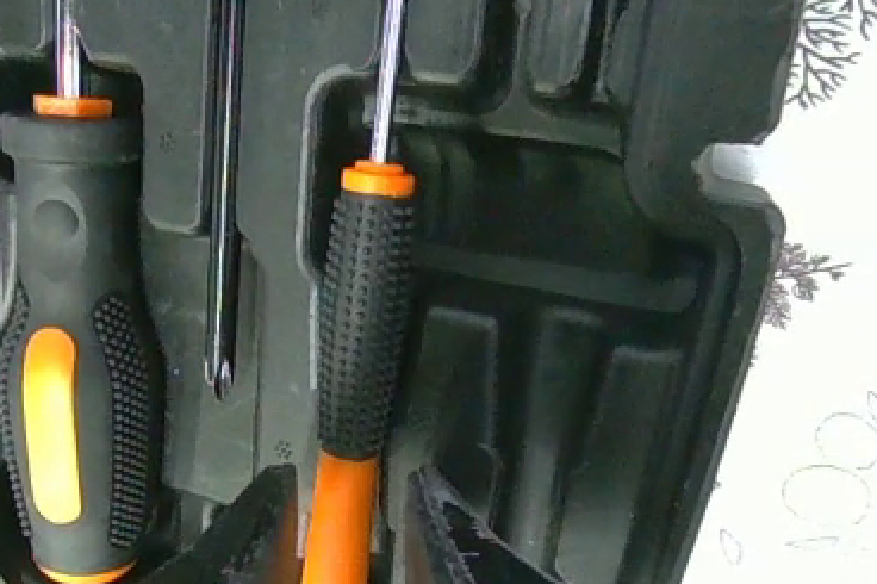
Input: To tow the thicker black-and-orange screwdriver near column 72, row 363 closer to the centre of the photo, which side of it should the rope be tied to, right or left?
[1] right
[2] left
Output: [1] right
Input: When the wrist drifts right in the image from above the thicker black-and-orange screwdriver near column 72, row 363, is it going toward or away from the slim screwdriver near column 361, row 303?
[1] toward
[2] away from
Output: [1] toward
